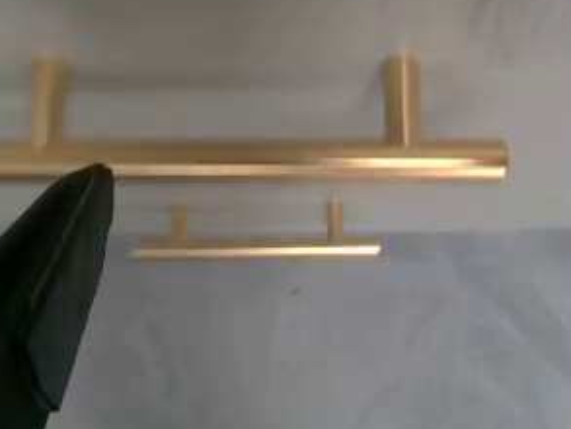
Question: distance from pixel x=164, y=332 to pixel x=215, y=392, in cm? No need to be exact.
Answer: 7

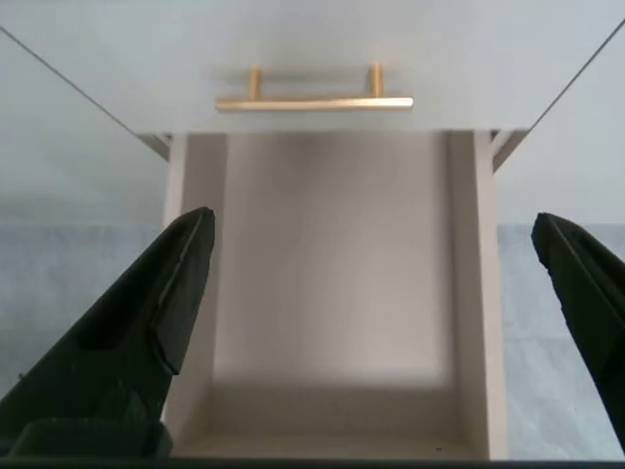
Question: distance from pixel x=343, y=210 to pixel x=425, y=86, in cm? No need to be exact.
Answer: 30

